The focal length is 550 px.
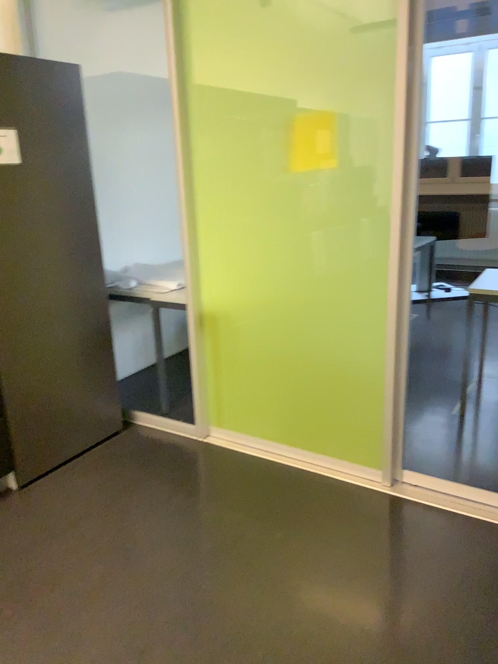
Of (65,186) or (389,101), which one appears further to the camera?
(65,186)

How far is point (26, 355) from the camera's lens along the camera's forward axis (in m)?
2.52

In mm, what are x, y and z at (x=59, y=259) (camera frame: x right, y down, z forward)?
(-894, -310, 2625)

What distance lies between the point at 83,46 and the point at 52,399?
2.16 meters

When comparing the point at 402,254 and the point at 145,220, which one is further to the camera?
the point at 145,220

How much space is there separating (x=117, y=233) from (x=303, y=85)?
2020 mm

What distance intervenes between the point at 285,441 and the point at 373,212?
1.19m

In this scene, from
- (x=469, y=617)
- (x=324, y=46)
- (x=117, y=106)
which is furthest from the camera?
(x=117, y=106)

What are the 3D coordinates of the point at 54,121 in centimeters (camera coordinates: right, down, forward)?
(-88, -92, 251)

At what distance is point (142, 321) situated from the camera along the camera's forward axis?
3.98 m

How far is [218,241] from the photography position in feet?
8.58

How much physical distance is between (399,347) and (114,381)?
2.22m

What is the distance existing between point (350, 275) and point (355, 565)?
1123 mm

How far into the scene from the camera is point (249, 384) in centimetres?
274

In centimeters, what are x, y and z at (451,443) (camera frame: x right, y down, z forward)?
(103, 60, 280)

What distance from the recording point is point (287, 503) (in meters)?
2.38

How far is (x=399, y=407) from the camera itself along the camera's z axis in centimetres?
234

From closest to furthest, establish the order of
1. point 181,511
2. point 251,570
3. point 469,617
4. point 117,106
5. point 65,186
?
point 469,617
point 251,570
point 181,511
point 65,186
point 117,106

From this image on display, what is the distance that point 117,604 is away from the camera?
6.08ft

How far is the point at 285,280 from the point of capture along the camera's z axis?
248 centimetres

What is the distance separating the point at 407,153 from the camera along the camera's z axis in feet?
6.91

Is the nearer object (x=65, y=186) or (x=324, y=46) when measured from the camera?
(x=324, y=46)

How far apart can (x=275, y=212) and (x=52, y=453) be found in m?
1.58
